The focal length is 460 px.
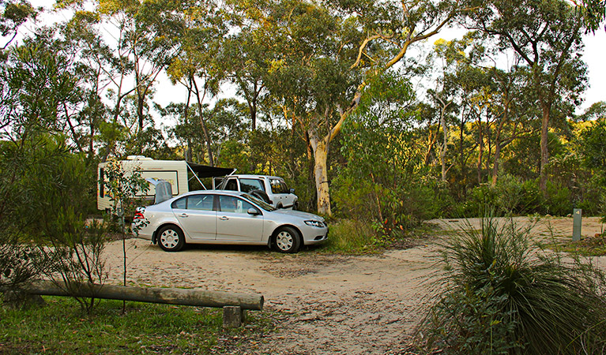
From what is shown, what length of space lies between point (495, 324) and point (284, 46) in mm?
18318

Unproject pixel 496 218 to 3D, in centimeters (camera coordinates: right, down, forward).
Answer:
(170, 36, 403)

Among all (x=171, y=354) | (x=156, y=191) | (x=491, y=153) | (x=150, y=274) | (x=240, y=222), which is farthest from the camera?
(x=491, y=153)

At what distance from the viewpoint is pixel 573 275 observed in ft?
12.0

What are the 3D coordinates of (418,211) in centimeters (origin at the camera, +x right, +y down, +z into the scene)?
(332, 99, 1316)

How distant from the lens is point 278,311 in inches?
228

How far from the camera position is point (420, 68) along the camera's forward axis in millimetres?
29766

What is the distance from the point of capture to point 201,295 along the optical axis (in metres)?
5.18

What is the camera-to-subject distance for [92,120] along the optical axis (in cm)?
2622

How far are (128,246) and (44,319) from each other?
6.34 m

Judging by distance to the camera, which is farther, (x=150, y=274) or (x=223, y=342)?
(x=150, y=274)

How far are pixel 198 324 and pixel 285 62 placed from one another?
601 inches

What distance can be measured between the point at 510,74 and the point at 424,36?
13123 millimetres

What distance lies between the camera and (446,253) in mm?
4004

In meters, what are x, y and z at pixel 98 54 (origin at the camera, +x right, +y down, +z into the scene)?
(-13.80, -8.34, 30.86)

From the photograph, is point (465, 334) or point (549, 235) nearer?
point (465, 334)

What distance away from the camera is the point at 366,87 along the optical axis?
12.3 m

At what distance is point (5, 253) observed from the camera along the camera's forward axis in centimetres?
442

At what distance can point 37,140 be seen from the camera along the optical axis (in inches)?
169

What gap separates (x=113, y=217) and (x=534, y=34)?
27645mm

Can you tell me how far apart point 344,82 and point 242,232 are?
9.95 metres

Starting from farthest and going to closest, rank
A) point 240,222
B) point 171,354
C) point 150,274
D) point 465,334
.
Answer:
1. point 240,222
2. point 150,274
3. point 171,354
4. point 465,334

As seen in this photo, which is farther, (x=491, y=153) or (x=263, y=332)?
(x=491, y=153)
